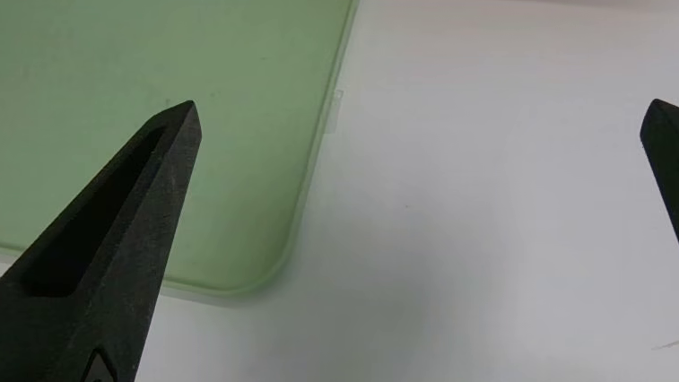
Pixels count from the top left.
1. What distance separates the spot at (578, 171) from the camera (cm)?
32 centimeters
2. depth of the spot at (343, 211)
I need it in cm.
33 centimeters
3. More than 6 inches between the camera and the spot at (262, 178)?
Yes
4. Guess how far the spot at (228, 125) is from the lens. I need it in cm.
36 centimeters
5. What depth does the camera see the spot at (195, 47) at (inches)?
15 inches
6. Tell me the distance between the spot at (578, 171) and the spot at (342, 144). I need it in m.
0.14 meters
